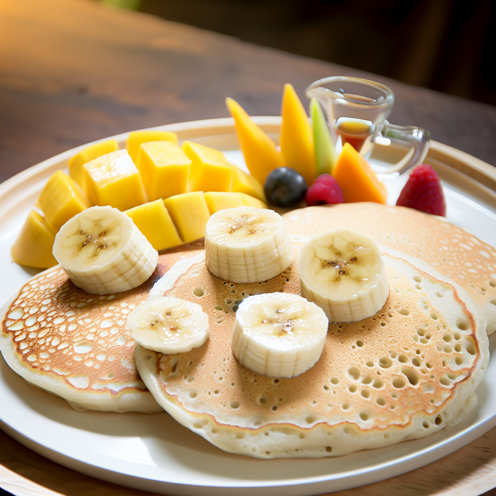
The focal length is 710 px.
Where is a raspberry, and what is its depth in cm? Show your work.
Location: (424, 191)
Opposite edges: (413, 168), (434, 214)
Span in pixels = sqrt((434 - 413)^2 + (214 - 168)^2) = 51 px
Real span ≈ 2.2 cm
Distance from the camera = focal length * real span / span in pixels = 710 * 2.2 / 51 = 30.6 cm
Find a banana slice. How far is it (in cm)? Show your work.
Location: (104, 251)
Opposite edges: (57, 233), (154, 270)
Span in pixels = sqrt((154 - 57)^2 + (270 - 233)^2) = 104 px
Real span ≈ 3.9 cm
Distance from the camera = focal length * real span / span in pixels = 710 * 3.9 / 104 = 26.6 cm
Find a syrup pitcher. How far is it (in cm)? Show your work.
Location: (366, 118)
Opposite edges: (315, 82), (423, 159)
Span in pixels = sqrt((423 - 315)^2 + (159 - 82)^2) = 133 px
Real span ≈ 6.3 cm
Distance from the camera = focal length * real span / span in pixels = 710 * 6.3 / 133 = 33.6 cm
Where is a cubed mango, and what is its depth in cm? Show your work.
Location: (114, 181)
Opposite edges: (88, 162), (143, 203)
Span in pixels = sqrt((143 - 88)^2 + (203 - 162)^2) = 69 px
Real span ≈ 2.9 cm
Distance from the camera = focal length * real span / span in pixels = 710 * 2.9 / 69 = 29.8 cm
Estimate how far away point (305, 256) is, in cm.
25.3
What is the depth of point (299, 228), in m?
0.303
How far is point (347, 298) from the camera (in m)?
0.244
